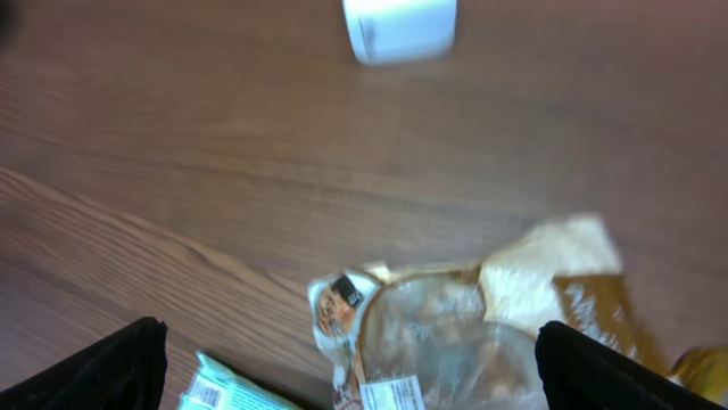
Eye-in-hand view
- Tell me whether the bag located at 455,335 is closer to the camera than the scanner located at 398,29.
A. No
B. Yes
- B.
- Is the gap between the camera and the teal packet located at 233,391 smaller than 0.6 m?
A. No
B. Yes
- B.
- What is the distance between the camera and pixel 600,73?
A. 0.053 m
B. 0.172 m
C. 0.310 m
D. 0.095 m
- C.
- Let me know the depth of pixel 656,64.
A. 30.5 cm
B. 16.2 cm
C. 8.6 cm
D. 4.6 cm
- A.
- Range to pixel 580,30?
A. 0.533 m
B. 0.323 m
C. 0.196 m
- B.
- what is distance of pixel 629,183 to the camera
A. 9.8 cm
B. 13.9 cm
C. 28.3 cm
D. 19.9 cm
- C.
